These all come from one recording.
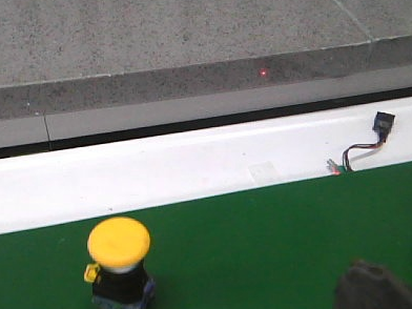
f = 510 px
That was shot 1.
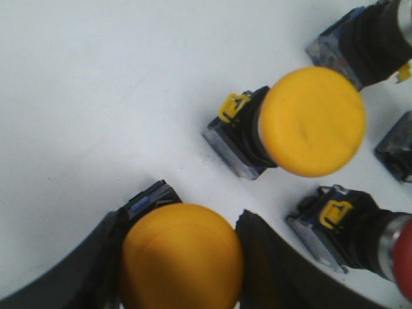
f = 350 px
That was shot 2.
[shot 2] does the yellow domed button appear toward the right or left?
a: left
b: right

b: right

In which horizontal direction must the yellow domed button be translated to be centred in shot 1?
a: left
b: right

b: right

